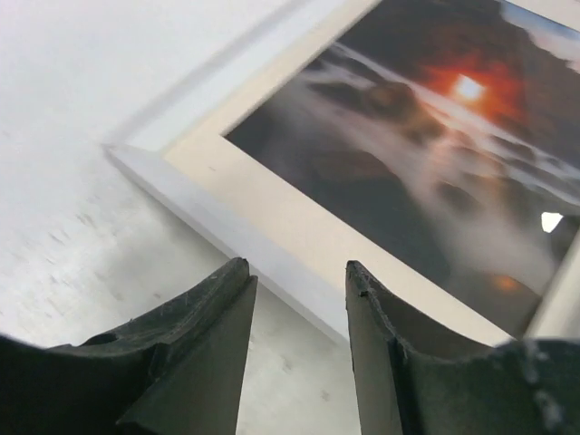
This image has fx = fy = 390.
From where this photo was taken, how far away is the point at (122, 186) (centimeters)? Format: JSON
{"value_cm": 30.4}

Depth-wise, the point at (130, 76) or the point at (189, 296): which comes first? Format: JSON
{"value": "point at (189, 296)"}

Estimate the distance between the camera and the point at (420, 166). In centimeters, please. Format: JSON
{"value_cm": 29.7}

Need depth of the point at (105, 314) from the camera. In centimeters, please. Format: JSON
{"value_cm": 28.9}

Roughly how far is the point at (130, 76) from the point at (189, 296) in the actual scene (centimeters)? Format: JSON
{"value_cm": 27.1}

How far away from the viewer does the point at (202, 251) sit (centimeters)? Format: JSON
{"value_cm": 32.0}

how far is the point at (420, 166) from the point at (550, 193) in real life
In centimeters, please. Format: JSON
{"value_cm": 9.7}

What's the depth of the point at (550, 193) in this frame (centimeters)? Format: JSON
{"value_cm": 27.8}

